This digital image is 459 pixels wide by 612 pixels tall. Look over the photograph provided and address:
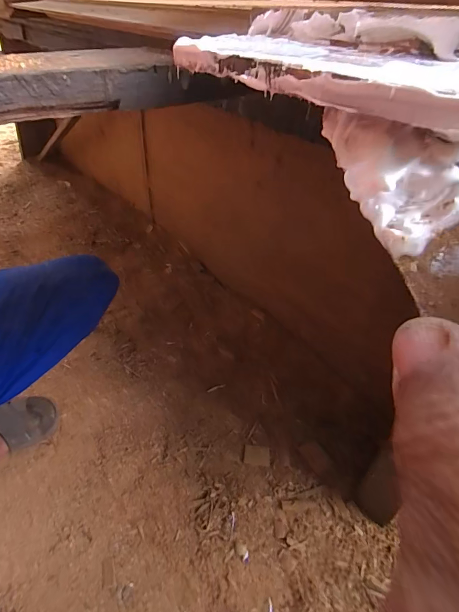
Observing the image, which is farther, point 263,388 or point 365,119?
point 263,388

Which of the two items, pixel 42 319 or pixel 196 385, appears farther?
pixel 196 385

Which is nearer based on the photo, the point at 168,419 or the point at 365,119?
the point at 365,119

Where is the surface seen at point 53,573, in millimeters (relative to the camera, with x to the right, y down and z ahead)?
(-284, 422, 522)

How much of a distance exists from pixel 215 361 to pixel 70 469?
38.6 cm

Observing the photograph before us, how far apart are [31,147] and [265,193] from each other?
1501mm

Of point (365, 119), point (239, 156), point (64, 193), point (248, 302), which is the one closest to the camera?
point (365, 119)

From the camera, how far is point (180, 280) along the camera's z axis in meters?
1.068

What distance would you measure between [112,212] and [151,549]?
3.683ft

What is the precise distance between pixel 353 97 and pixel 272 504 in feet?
2.154

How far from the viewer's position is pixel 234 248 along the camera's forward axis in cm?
95.1

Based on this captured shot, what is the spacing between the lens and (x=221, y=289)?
3.352 feet

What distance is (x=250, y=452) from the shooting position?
68.4 centimetres

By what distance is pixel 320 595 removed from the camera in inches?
21.12

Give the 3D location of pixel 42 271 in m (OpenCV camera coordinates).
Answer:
(-0.314, -0.058, 0.535)

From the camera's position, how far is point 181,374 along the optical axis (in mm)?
820

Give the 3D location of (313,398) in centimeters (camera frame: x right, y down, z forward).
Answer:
(16.6, 19.1, 74.1)

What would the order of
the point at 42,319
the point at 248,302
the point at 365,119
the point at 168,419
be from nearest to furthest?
the point at 365,119 < the point at 42,319 < the point at 168,419 < the point at 248,302

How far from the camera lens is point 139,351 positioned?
86.6 centimetres

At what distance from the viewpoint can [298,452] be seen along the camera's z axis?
68.8 cm

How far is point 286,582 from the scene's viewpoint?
53.8 centimetres

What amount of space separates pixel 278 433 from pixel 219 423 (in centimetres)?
12.2

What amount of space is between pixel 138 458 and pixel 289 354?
399 mm
